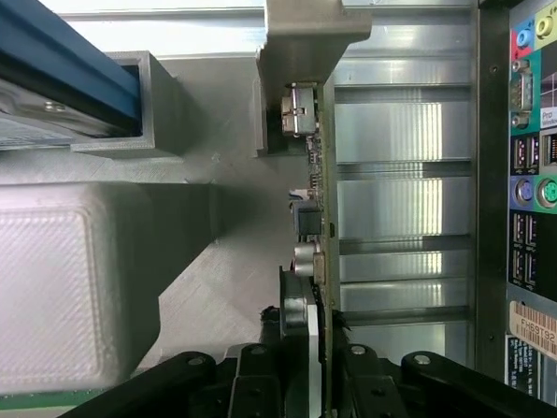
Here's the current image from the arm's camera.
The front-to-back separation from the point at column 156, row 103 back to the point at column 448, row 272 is 2.0 inches.
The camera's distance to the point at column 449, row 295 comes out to 7.8 inches.
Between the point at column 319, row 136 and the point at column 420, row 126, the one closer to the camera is the point at column 319, row 136.
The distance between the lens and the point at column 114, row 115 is 5.0 inches.
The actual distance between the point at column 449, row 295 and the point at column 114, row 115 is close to 7.3 inches.
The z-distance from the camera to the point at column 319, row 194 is 4.8 inches.
